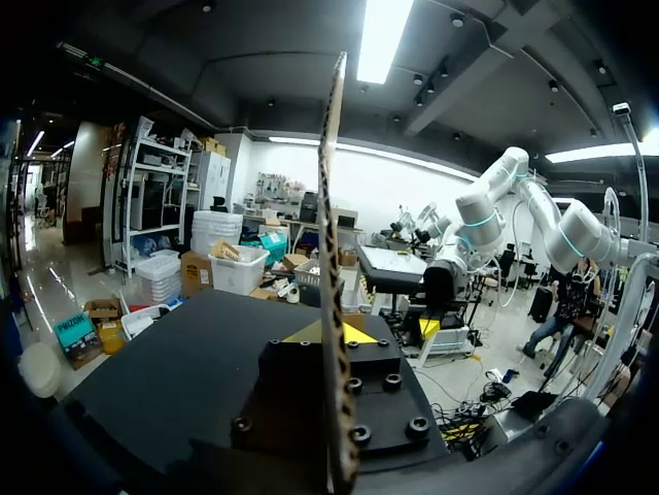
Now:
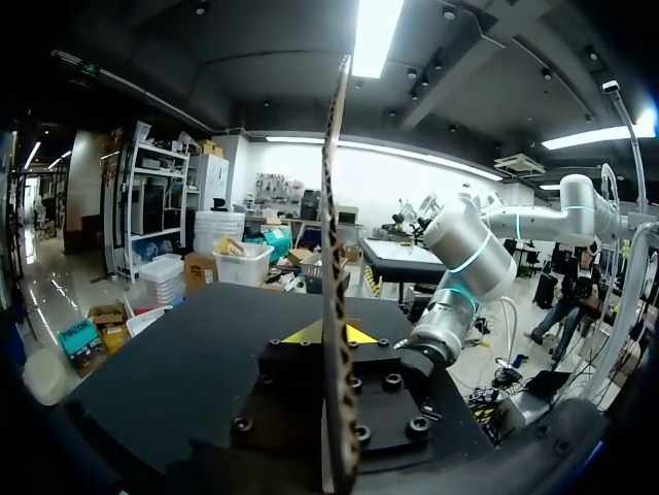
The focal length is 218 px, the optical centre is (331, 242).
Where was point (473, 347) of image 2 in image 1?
[464, 359]
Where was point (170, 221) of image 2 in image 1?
[169, 217]
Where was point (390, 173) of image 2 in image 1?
[392, 179]
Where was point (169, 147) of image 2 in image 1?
[171, 144]
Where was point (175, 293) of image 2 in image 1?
[170, 291]
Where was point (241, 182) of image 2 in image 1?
[242, 180]
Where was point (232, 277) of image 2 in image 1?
[226, 282]
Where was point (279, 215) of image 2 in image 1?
[279, 215]
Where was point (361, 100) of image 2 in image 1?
[366, 104]
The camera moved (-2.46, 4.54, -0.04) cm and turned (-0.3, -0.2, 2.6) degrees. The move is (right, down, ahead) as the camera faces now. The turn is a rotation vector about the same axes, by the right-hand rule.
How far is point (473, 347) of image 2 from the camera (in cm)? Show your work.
Same point in image 1: (464, 359)
Lens distortion: too large to triangulate
Depth ≈ 153.2 cm
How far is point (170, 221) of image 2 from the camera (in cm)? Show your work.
Same point in image 1: (169, 217)
Lens distortion: too large to triangulate
Depth ≈ 275.7 cm
